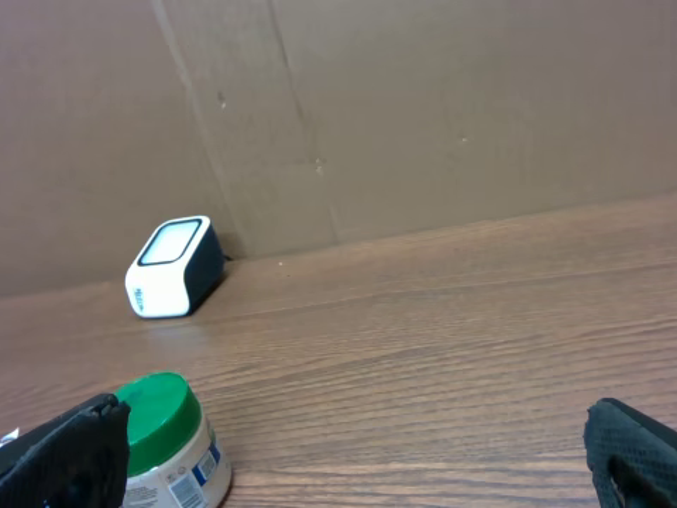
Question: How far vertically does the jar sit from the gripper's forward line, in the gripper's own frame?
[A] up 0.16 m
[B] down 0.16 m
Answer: B

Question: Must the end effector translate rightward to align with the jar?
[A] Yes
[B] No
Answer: B

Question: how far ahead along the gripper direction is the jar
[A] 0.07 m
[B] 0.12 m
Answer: B

